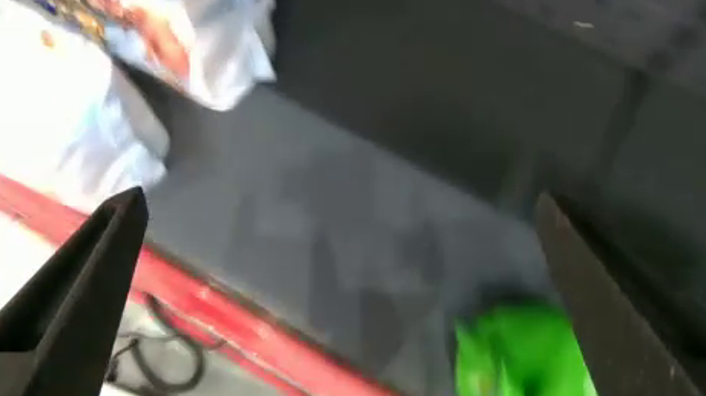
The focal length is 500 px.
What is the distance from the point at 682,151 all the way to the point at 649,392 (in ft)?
1.129

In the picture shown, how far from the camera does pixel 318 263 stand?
1.027 feet

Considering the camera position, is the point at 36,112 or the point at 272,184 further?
the point at 272,184

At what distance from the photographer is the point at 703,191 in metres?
0.363

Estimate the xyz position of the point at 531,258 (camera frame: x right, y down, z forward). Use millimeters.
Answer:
(115, 40, 330)

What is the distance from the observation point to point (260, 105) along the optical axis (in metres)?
0.351

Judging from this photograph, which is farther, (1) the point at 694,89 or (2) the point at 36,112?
(1) the point at 694,89

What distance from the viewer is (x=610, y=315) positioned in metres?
0.098

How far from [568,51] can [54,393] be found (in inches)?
16.17

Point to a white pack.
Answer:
[141, 17]

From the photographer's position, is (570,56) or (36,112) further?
(570,56)

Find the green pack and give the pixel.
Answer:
(531, 393)

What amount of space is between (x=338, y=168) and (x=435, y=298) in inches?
4.18

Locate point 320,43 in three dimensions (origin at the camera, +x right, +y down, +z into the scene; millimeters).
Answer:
(-24, -114, 374)

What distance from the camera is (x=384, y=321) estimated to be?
30.5 cm

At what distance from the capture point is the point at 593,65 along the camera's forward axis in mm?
393

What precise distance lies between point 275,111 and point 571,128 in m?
0.210

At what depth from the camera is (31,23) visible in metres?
0.260

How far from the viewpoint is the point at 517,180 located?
1.149 ft
